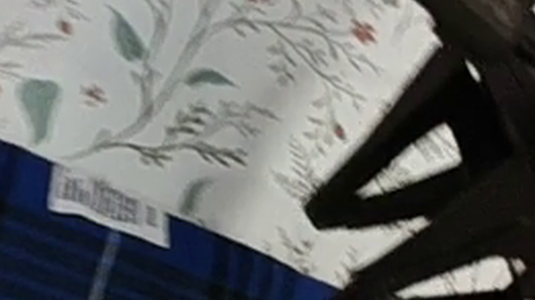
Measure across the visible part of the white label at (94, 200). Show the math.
True size: about 5.0 cm
Opposite edges: (52, 186), (167, 224)
Size in the image = sqrt((167 - 52)^2 + (224 - 186)^2) = 121 px
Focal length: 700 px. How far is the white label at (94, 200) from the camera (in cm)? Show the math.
Distance from the camera = focal length * true size / size in the image = 700 * 5.0 / 121 = 28.9 cm
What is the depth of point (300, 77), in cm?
37.5
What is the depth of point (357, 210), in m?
0.244
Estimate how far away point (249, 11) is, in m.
0.378
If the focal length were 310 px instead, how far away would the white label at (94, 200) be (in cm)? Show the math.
Distance from the camera = focal length * true size / size in the image = 310 * 5.0 / 121 = 12.8 cm
